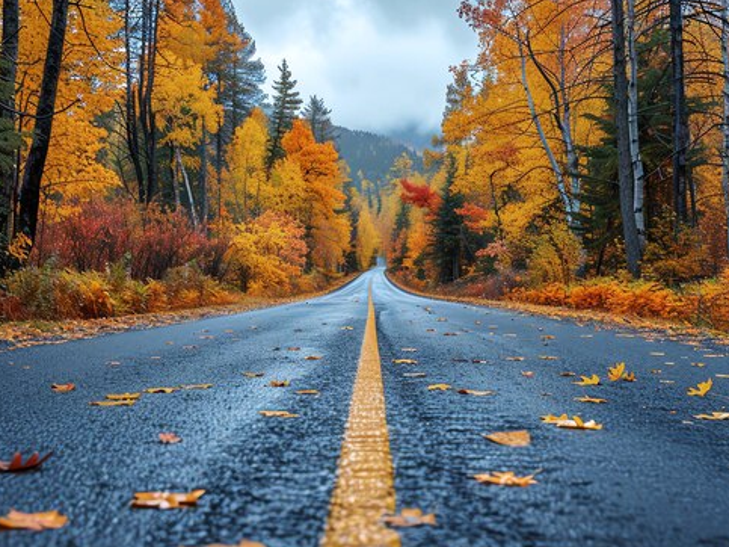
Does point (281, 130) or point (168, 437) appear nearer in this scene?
point (168, 437)

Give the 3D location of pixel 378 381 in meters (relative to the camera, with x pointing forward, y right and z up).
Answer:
(3.24, 0.08, -0.65)

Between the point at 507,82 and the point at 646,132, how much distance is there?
15.4 feet

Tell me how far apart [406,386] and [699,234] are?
13750 millimetres

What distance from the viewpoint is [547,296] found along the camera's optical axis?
50.9 feet

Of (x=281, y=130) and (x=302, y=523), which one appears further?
(x=281, y=130)

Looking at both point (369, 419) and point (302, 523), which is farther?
point (369, 419)

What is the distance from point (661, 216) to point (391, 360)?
13.7 m

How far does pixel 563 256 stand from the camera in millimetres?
16785

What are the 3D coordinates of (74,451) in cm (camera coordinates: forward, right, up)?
(185, -99, -61)

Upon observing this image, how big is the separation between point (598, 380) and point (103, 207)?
12.9 m

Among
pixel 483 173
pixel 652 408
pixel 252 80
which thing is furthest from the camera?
pixel 252 80

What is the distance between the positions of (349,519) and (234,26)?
1410 inches

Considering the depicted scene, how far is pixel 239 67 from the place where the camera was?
33.8 metres

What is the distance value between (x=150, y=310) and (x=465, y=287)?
1990 centimetres

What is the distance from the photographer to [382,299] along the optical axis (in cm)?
2070

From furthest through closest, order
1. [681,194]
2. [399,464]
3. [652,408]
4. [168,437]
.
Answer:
1. [681,194]
2. [652,408]
3. [168,437]
4. [399,464]

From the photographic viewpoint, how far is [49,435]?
206 cm

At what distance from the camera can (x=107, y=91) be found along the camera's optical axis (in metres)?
15.7

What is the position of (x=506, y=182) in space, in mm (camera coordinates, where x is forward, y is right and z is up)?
(21612, 5687, 3655)

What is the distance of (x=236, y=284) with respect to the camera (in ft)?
70.5

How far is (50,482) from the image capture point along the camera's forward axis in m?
1.54

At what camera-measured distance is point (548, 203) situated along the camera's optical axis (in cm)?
1958
